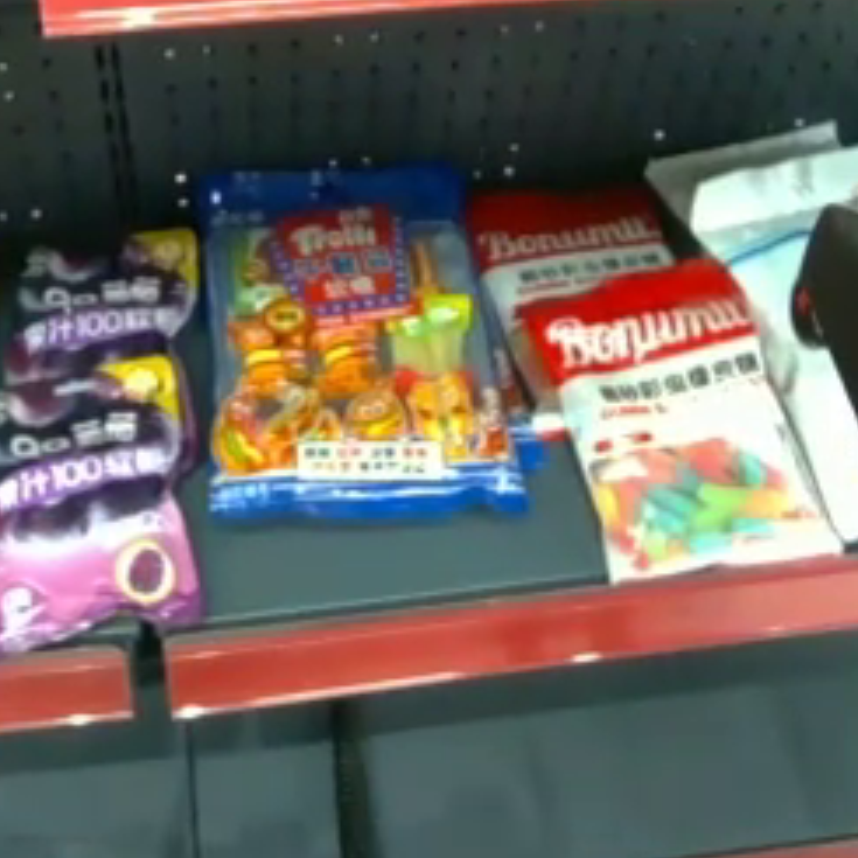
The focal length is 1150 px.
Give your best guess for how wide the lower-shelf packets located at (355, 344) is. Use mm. 157
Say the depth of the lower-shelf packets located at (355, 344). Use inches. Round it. 25
